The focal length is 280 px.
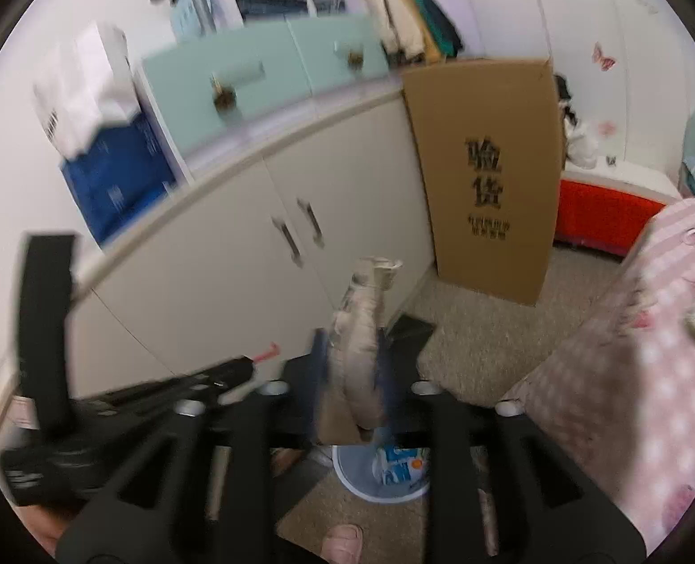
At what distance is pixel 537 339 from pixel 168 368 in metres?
1.04

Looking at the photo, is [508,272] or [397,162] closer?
[397,162]

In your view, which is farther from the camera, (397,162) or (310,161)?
(397,162)

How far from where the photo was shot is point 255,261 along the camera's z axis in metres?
0.51

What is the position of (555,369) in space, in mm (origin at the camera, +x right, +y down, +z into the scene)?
(196, 86, 195)

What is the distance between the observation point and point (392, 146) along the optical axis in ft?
2.34

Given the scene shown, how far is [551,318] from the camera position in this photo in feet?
2.62

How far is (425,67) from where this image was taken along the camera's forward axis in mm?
552

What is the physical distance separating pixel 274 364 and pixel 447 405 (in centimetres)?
59.7

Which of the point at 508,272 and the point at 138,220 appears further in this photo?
the point at 508,272

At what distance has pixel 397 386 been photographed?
84mm

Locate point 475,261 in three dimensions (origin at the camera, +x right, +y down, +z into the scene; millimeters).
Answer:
(466, -71, 929)

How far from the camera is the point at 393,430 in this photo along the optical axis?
0.223ft

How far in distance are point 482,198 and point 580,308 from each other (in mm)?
597

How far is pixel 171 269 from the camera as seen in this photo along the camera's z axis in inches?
15.07

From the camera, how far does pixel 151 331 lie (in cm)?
37.5

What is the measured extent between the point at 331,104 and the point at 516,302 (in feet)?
3.06

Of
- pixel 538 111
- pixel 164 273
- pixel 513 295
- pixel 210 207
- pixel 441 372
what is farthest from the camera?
pixel 513 295

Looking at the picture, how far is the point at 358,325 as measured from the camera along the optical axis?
110mm

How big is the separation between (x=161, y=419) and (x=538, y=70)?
2.589ft

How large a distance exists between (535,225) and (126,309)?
101.1cm

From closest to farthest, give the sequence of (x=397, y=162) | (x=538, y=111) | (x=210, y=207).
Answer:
(x=210, y=207), (x=538, y=111), (x=397, y=162)

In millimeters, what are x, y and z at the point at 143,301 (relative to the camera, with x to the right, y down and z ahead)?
(-331, 36, 355)
